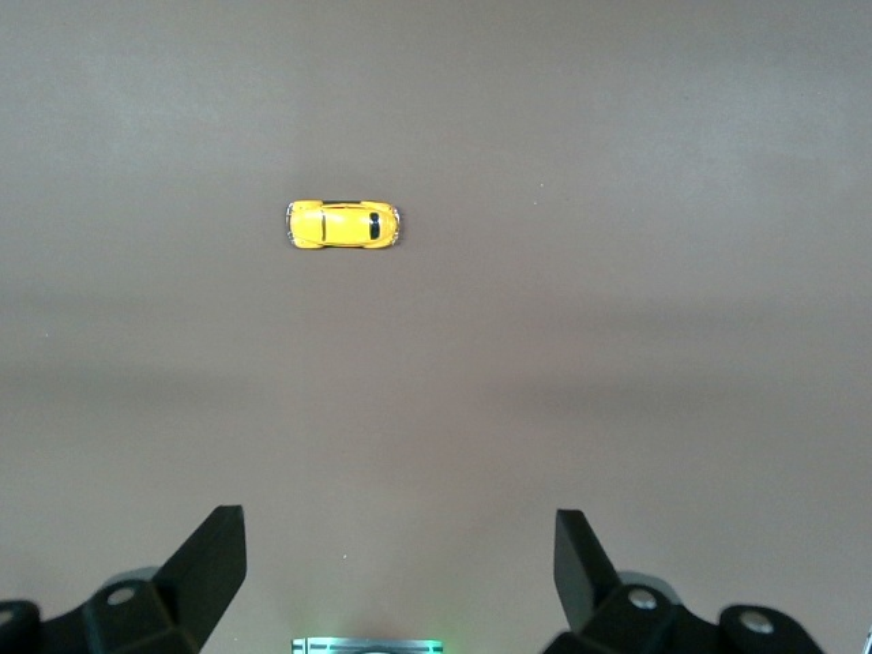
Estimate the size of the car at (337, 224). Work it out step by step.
True span ≈ 10.9 cm
Edge pixels: (288, 224), (399, 224)
Apparent span = 399 - 288 = 111 px
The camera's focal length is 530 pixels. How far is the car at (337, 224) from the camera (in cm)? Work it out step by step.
Depth = focal length * true span / apparent span = 530 * 10.9 / 111 = 52.0 cm
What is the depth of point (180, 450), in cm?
60.2
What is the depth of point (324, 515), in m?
0.63
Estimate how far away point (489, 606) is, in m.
0.67
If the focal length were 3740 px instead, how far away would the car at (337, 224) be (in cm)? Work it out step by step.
Depth = focal length * true span / apparent span = 3740 * 10.9 / 111 = 367.3 cm
